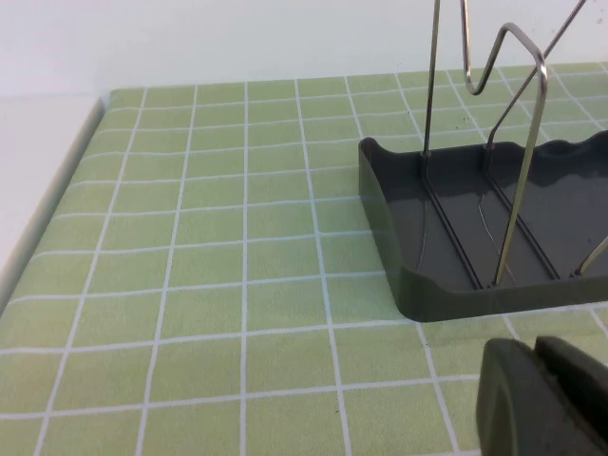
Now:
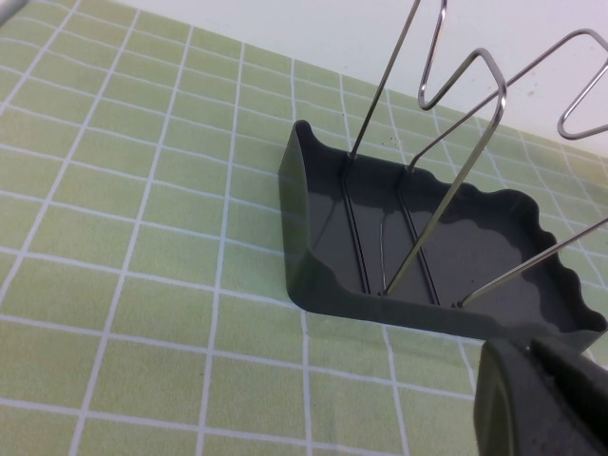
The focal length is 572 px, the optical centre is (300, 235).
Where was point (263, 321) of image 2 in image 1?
[381, 344]
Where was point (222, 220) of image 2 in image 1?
[318, 258]
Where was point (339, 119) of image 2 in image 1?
[406, 118]
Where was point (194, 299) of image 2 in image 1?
[311, 341]
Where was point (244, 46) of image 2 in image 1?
[297, 82]
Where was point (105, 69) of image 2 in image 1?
[183, 152]
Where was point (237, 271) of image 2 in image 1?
[345, 302]
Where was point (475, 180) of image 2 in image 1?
[564, 133]
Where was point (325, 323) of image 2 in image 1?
[443, 329]
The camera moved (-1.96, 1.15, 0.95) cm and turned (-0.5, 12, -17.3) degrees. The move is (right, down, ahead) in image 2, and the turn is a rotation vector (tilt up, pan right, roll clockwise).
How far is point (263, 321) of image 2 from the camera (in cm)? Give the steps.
Match in image 1: (381, 344)
Lens distortion: small
Without the rotation = (381, 344) rotated by (0.5, -12, 17.3) degrees = (227, 340)
Shift in x = 227 - 263 = -36 px
Pixels from centre = 227 - 300 = -73 px
Depth = (focal length * move right - pixels from centre * move ahead) / shift = (572 * (-1.96) - (-73) * 0.95) / (-36) = (-1121.12 - (-69.35)) / (-36) = -1051.77 / (-36) = 29.2 cm
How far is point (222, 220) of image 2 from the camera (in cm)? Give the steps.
Match in image 1: (318, 258)
Lens distortion: small
Without the rotation = (318, 258) rotated by (0.5, -12, 17.3) degrees = (192, 240)
Shift in x = 192 - 222 = -30 px
Pixels from centre = 192 - 300 = -108 px
Depth = (focal length * move right - pixels from centre * move ahead) / shift = (572 * (-1.96) - (-108) * 0.95) / (-30) = (-1121.12 - (-102.6)) / (-30) = -1018.52 / (-30) = 34.0 cm
